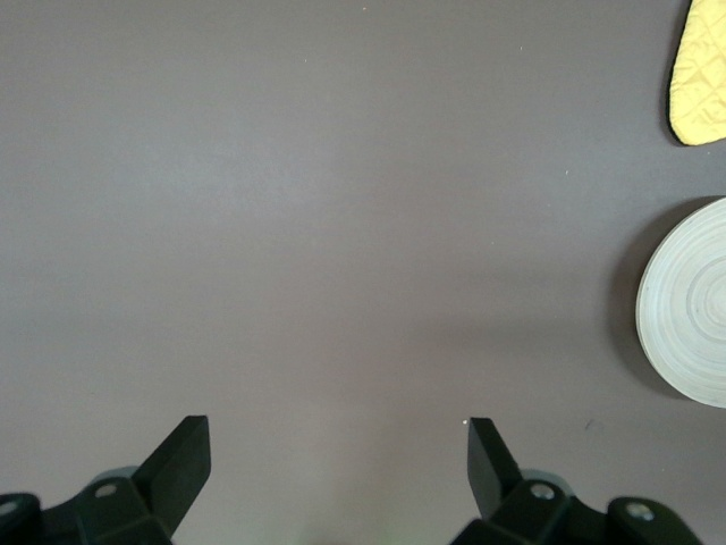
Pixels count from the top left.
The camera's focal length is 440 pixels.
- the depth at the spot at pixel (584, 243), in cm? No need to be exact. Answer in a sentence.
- The depth of the spot at pixel (584, 243) is 63 centimetres.
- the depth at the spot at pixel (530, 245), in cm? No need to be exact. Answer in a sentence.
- The depth of the spot at pixel (530, 245) is 63 centimetres.
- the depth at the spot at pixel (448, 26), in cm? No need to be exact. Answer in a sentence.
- The depth of the spot at pixel (448, 26) is 59 centimetres.
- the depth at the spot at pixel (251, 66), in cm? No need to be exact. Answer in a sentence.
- The depth of the spot at pixel (251, 66) is 61 centimetres.
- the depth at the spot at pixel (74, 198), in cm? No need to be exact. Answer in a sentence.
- The depth of the spot at pixel (74, 198) is 64 centimetres.
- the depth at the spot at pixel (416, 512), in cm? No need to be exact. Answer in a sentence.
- The depth of the spot at pixel (416, 512) is 69 centimetres.
